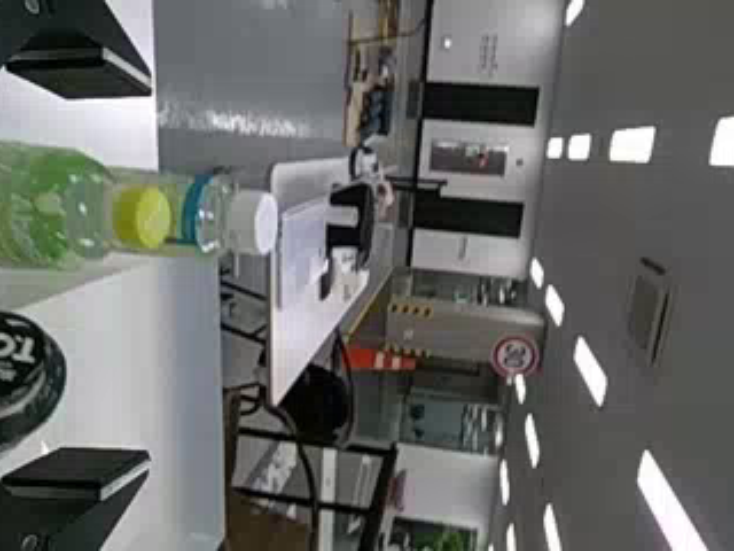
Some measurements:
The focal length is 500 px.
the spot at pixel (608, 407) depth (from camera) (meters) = 4.625
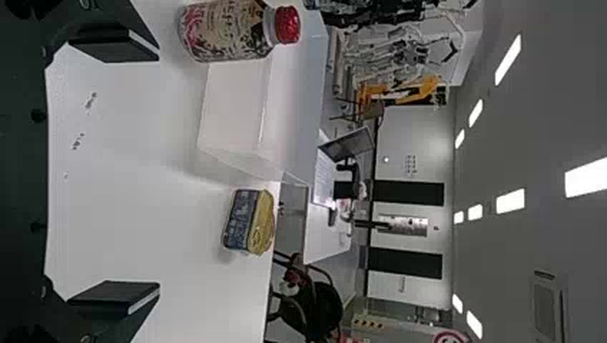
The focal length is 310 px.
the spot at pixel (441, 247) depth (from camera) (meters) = 8.163
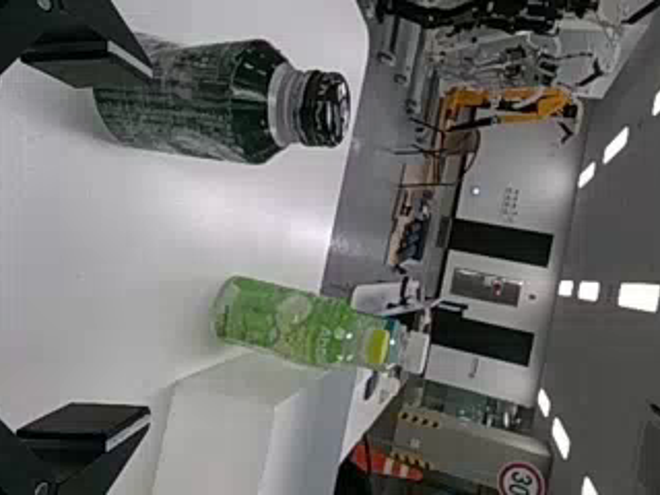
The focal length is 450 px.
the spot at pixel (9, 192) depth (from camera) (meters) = 0.216
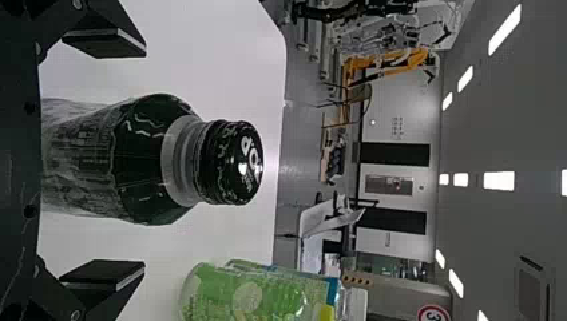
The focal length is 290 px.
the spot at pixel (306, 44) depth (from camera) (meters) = 3.223
